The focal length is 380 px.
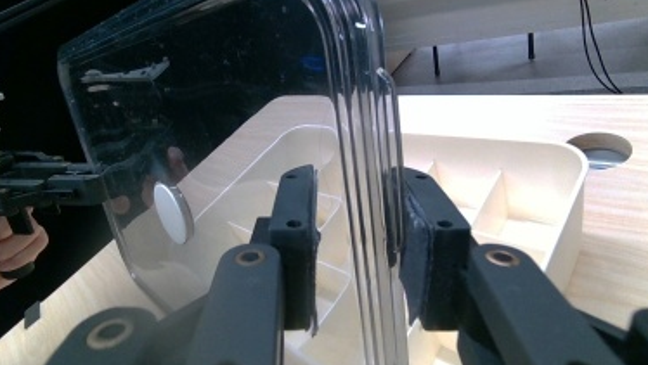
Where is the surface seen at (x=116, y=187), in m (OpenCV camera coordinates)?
(-0.165, 0.004, 0.298)

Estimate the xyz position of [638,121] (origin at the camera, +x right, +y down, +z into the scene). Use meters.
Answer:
(0.275, -0.053, 0.329)

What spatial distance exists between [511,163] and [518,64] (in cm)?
158.6

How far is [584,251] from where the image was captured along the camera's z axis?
0.870 ft

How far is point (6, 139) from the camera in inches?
40.78

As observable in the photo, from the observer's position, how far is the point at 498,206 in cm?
28.9

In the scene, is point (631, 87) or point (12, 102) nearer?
point (12, 102)

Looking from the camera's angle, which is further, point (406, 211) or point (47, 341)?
point (47, 341)

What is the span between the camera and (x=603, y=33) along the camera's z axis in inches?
60.14

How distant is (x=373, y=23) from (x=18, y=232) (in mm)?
359

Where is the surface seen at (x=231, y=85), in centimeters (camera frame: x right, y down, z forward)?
(-4.1, -4.3, 16.6)

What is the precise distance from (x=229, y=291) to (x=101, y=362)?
0.019m

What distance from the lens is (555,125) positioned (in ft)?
1.203

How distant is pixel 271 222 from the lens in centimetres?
7.9

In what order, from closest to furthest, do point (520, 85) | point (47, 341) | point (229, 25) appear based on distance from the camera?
point (229, 25) < point (47, 341) < point (520, 85)

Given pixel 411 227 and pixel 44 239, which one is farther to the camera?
pixel 44 239

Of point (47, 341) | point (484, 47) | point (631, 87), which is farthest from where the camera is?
point (484, 47)

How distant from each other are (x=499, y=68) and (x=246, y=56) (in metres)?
1.763

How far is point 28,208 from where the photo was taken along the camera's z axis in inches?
12.29

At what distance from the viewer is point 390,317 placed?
0.096 metres

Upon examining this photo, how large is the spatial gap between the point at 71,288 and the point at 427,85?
163.8cm

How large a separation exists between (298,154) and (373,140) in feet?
0.191

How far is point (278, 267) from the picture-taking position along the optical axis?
0.068 metres
